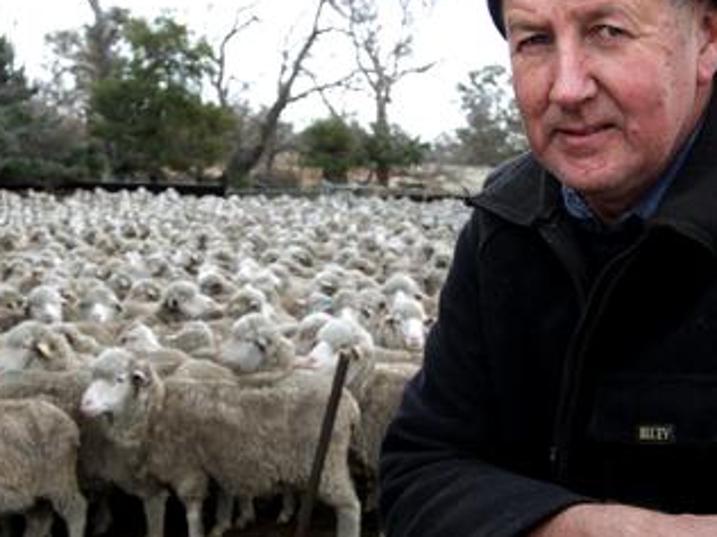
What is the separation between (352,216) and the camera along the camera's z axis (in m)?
24.3

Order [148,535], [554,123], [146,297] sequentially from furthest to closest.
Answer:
[146,297]
[148,535]
[554,123]

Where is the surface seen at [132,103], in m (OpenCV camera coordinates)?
(-8.11, -5.96, 41.94)

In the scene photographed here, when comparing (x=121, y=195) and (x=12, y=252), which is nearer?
(x=12, y=252)

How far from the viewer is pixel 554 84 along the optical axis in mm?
1631

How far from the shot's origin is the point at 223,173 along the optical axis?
46279 millimetres

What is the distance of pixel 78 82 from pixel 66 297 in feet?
162

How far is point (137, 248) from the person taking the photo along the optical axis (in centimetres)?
1720

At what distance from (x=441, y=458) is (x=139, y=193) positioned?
3179 cm

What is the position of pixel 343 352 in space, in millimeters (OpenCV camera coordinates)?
(-73, 401, 5699)

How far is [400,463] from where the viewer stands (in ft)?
6.21

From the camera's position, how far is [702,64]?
1.69m

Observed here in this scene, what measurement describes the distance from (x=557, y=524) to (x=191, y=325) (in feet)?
27.3

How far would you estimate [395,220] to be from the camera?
23.1 metres

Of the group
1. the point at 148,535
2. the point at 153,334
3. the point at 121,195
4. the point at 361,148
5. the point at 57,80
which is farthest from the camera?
the point at 57,80

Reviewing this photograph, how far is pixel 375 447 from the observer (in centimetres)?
740

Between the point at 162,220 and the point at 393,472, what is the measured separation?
20607 millimetres

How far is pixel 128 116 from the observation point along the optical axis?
41.9 m

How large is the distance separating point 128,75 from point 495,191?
42.3m

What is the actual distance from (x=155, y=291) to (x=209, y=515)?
4298mm

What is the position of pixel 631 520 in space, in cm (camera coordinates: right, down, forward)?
(33, 31, 150)

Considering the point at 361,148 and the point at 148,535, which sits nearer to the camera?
the point at 148,535

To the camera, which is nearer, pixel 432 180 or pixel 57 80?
pixel 432 180
